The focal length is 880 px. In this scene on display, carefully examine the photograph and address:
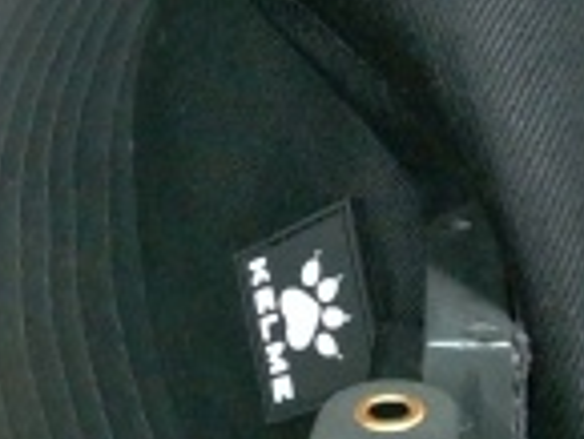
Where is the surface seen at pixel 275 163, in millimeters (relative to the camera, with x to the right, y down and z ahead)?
(-2, -9, 138)

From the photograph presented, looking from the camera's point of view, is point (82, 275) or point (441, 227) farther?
point (82, 275)

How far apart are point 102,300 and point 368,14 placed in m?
0.087

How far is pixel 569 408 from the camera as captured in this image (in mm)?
86

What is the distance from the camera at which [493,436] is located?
8.2 cm

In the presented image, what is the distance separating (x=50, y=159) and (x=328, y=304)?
0.260 ft

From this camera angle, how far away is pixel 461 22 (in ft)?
0.307

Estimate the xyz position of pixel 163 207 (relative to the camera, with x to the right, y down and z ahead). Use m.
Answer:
(-0.022, -0.002, 0.166)

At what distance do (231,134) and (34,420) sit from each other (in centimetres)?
6.0

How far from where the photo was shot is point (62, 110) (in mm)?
185

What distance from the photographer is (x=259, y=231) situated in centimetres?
14.2

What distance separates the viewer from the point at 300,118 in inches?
5.28

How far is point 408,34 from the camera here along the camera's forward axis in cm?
9.7

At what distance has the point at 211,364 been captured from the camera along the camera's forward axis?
14.9 centimetres

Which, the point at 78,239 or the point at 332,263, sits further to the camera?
the point at 78,239

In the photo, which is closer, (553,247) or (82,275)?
(553,247)

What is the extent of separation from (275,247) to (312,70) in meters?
0.027

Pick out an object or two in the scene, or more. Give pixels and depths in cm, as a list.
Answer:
- fabric [481, 34]: 9.3 cm
